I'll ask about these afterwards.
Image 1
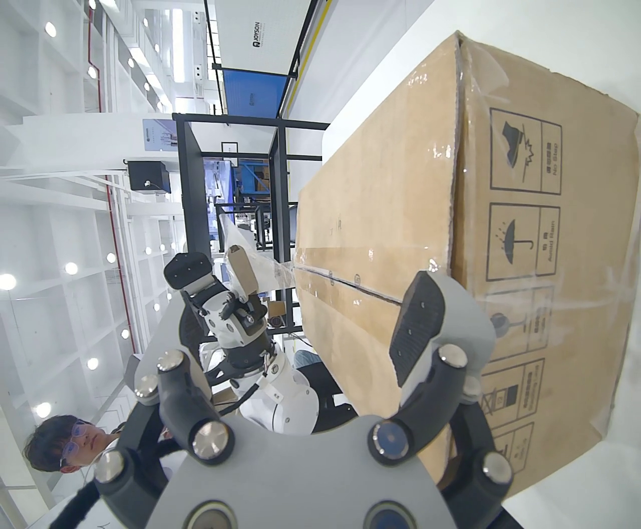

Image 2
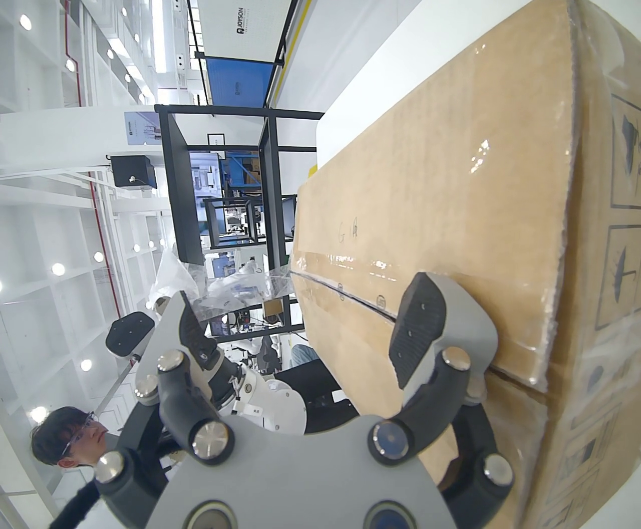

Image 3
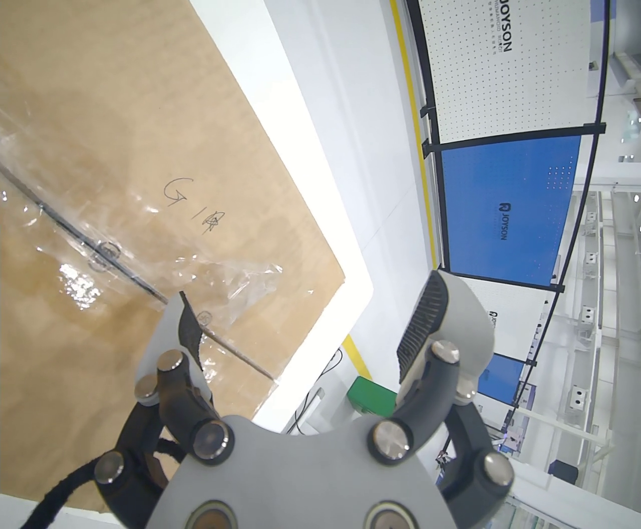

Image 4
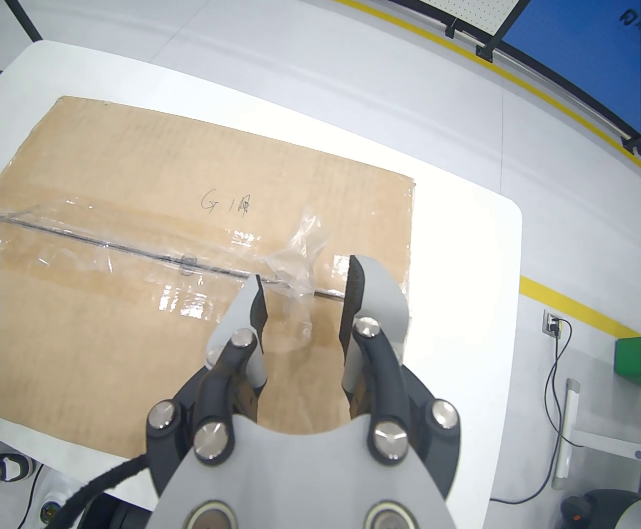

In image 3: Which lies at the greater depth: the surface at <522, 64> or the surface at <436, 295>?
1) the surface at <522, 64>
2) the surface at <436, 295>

1

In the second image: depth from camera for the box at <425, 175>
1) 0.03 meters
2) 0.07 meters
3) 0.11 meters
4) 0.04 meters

3

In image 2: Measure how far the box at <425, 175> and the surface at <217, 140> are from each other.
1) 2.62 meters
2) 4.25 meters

2

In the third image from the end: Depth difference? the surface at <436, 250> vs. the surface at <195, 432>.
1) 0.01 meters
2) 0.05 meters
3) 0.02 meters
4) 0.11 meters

2

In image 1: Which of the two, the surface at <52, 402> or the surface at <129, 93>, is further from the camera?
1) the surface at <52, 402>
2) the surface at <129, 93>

2

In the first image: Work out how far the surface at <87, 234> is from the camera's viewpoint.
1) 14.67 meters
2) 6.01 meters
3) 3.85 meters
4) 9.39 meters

3

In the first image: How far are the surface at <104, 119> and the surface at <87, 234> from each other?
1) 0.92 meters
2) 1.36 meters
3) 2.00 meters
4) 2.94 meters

3

